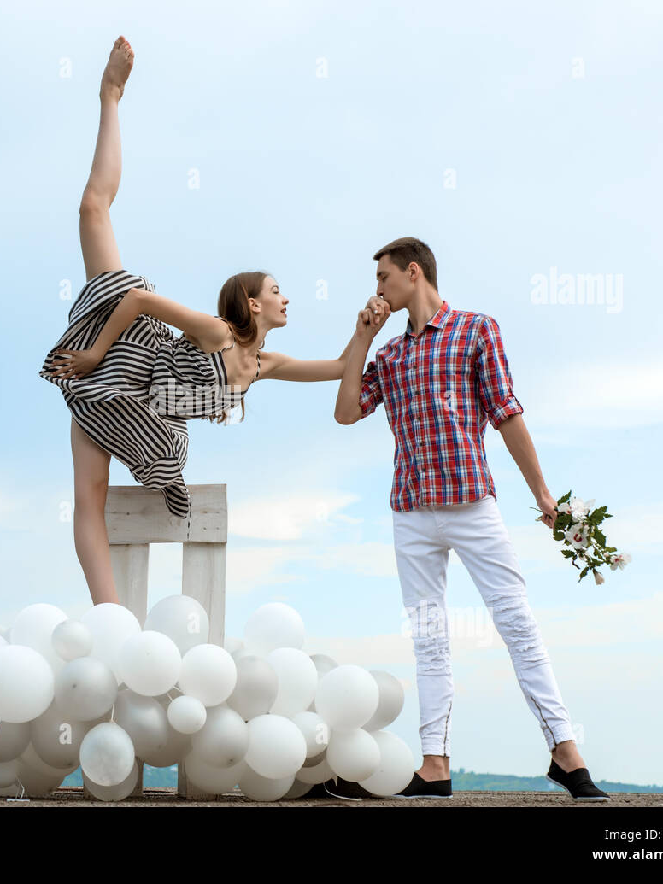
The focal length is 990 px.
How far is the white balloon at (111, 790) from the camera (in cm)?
347.9
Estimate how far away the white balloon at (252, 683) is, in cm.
342.6
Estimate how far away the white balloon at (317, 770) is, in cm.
366.8
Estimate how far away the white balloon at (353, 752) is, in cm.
352.7
